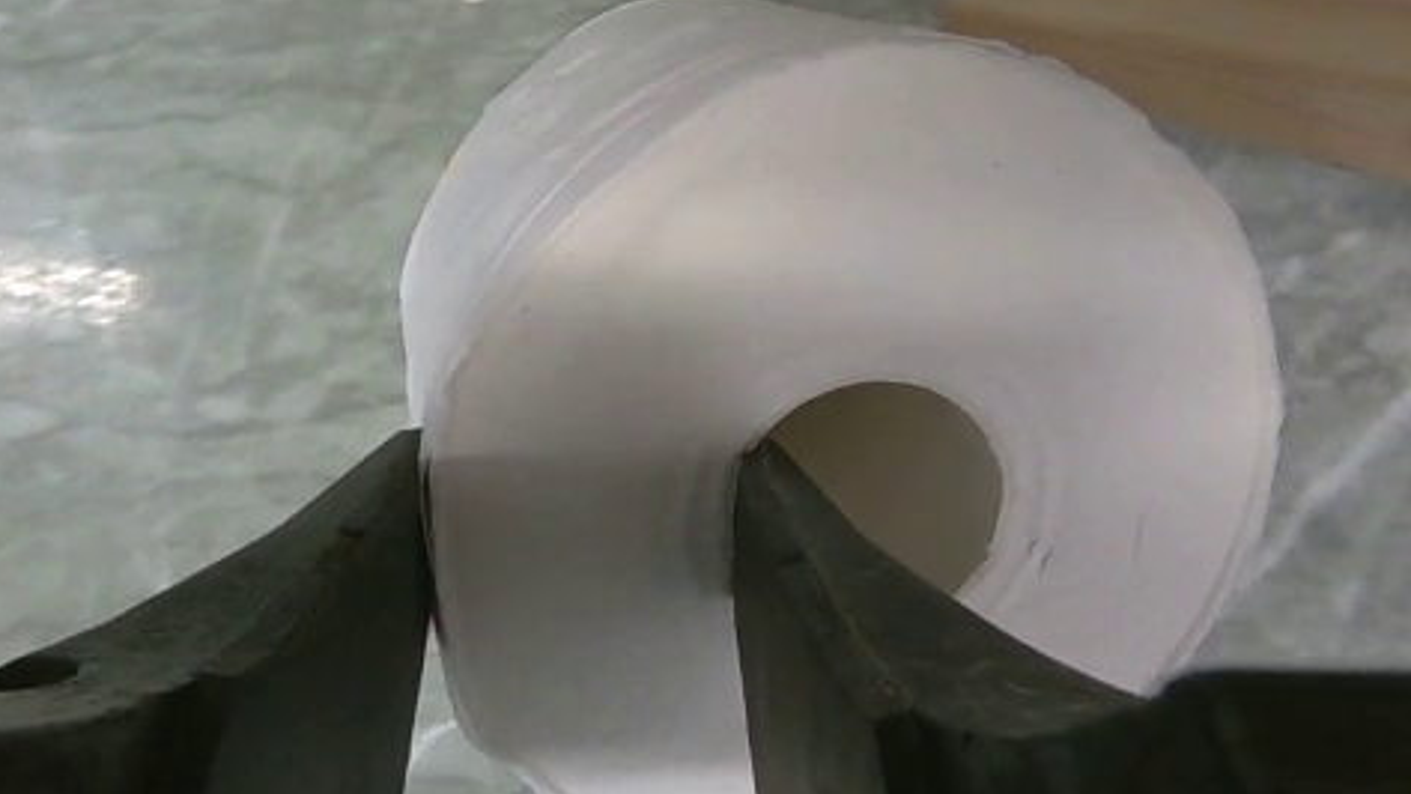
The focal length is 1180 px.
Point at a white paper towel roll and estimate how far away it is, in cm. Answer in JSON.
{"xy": [738, 210], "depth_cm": 12.6}
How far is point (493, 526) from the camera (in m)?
0.134
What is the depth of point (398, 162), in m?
0.221
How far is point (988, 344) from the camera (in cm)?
13.5
